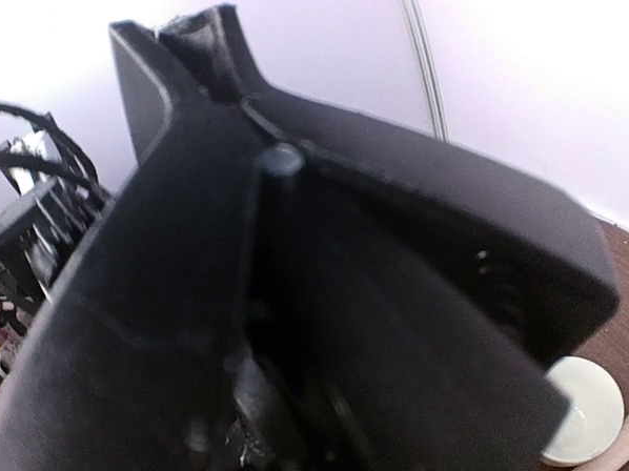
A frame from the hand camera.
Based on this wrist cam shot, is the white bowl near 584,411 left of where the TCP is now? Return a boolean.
False

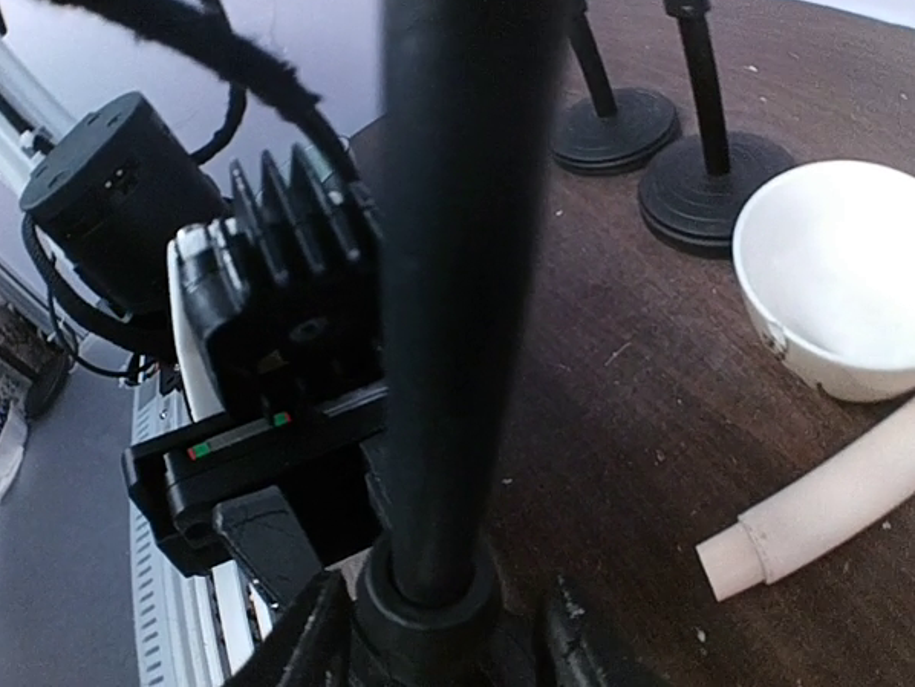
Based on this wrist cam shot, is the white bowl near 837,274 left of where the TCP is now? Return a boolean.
False

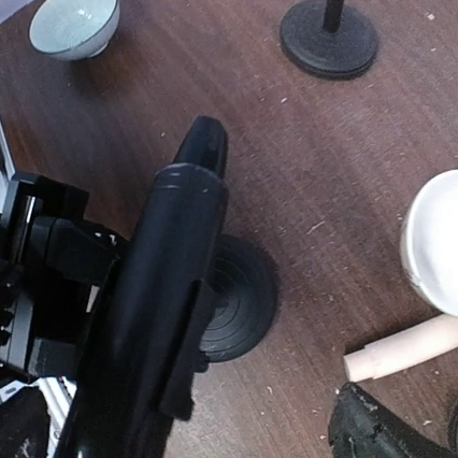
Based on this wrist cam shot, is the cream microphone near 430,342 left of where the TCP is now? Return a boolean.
False

